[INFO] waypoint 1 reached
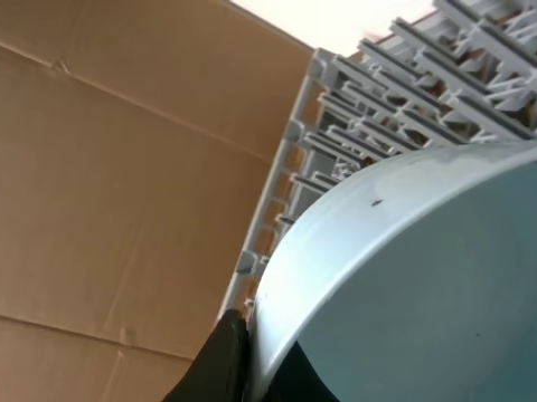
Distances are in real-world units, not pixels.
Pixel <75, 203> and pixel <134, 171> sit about one hundred two millimetres from each other.
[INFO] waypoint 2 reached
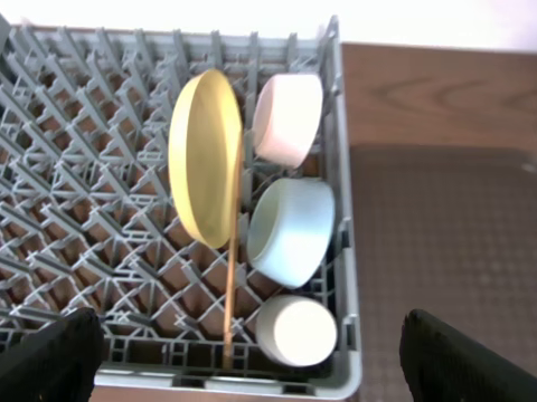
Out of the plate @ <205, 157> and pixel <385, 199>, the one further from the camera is pixel <385, 199>.
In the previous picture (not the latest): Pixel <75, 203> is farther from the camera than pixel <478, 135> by two hundred twenty-six millimetres.
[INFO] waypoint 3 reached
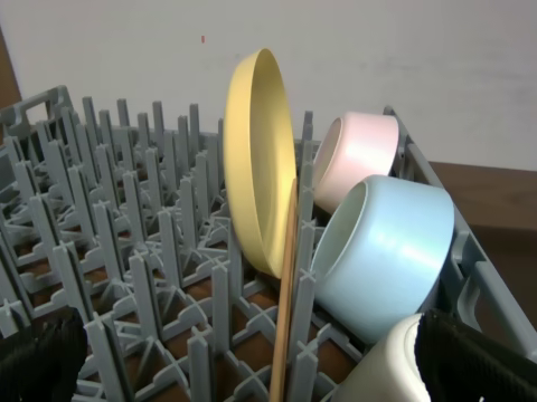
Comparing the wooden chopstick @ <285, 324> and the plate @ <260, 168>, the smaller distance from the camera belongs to the wooden chopstick.
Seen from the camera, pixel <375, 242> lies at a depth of two hundred sixteen millimetres.
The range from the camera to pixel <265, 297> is three hundred sixteen millimetres.
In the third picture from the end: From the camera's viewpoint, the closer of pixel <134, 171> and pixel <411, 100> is pixel <411, 100>.
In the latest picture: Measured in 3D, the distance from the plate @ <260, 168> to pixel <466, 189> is three hundred thirty-five millimetres.
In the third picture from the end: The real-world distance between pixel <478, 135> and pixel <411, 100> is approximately seventy-six millimetres.
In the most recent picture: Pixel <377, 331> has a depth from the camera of two hundred twenty-seven millimetres.
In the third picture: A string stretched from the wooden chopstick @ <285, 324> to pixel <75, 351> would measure one hundred eighty-two millimetres.
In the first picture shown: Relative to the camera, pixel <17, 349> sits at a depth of five hundred twenty-four millimetres.
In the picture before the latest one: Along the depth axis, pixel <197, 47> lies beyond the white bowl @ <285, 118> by one hundred forty-nine millimetres.
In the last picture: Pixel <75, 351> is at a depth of eighty-seven millimetres.
